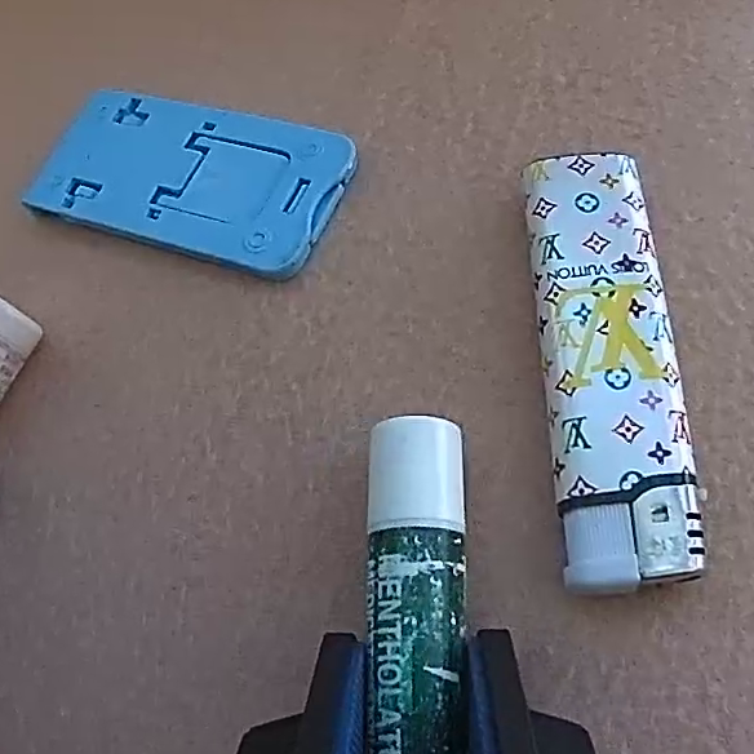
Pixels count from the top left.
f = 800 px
Query: What gripper opening do I need for the patterned white lighter? Reply in plain English.
Result: 0.023 m, roughly.
Query: Find the depth of the green lip balm stick. Reply in plain English.
Result: That's 0.120 m.
